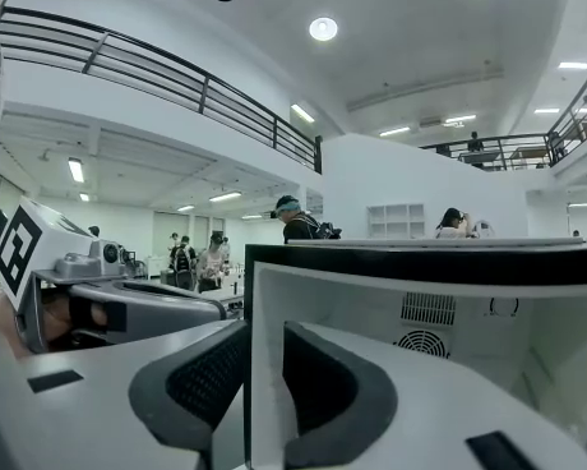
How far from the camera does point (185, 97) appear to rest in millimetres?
2004

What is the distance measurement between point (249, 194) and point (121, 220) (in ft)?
14.843

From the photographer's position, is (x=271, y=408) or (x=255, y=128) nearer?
(x=271, y=408)

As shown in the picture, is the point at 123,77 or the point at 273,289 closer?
the point at 273,289

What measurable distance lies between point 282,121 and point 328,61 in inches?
106.17

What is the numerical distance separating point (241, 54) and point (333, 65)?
280.5 cm

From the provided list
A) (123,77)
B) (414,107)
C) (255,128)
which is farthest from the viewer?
(414,107)

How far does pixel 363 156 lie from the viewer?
3.913 m

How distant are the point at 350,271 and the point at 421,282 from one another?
5.7 cm

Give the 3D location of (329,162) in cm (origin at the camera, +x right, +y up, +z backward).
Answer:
(87.8, 168.0, -439.9)

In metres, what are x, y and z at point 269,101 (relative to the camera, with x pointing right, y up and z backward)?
(-0.434, 2.852, -3.615)

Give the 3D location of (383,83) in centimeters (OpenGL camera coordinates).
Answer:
(295.3, 462.0, -492.6)

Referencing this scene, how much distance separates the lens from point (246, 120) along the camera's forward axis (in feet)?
9.655

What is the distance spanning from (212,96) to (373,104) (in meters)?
5.830

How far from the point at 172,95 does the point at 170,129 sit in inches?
27.08

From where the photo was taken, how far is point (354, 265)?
16.3 centimetres

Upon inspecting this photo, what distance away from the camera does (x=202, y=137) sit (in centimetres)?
206.3

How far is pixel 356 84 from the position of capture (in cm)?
509.2

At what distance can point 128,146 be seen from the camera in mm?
2116

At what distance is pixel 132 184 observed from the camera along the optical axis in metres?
3.612

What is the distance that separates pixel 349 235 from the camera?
3990mm

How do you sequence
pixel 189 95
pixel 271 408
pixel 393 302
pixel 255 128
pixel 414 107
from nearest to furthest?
pixel 271 408 → pixel 393 302 → pixel 189 95 → pixel 255 128 → pixel 414 107

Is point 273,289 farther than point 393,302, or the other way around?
point 393,302
